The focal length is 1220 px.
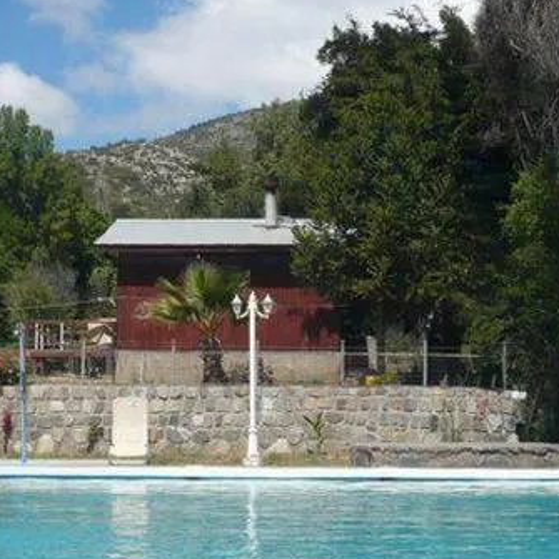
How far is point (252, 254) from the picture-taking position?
93.7 feet

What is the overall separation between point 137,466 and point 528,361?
808 cm

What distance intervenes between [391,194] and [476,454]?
7.27m

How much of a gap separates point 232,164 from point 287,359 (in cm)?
2097

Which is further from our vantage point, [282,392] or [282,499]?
[282,392]

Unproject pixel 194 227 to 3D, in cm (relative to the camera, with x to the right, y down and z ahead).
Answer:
(-211, -128, 3026)

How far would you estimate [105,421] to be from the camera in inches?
925

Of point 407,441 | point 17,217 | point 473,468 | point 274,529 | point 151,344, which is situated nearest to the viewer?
point 274,529

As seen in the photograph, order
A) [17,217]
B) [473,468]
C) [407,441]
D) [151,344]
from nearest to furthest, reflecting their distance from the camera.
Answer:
[473,468]
[407,441]
[151,344]
[17,217]

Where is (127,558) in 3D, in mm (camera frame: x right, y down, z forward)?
(-1366, 2503, 10785)

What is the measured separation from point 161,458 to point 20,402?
3055 millimetres

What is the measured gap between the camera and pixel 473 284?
997 inches

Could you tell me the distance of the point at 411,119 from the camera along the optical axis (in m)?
25.8

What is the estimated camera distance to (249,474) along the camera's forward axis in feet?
60.3

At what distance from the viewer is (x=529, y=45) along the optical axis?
19.0m

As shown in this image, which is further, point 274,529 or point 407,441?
point 407,441

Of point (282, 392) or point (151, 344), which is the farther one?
point (151, 344)

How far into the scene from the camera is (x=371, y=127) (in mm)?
25721

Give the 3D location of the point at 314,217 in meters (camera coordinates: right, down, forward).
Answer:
(0.74, -1.29, 25.74)

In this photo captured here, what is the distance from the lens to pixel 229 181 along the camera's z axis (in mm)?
47187

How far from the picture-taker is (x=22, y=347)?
68.8 feet

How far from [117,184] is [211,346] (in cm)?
5415

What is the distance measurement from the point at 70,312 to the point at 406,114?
15798 millimetres
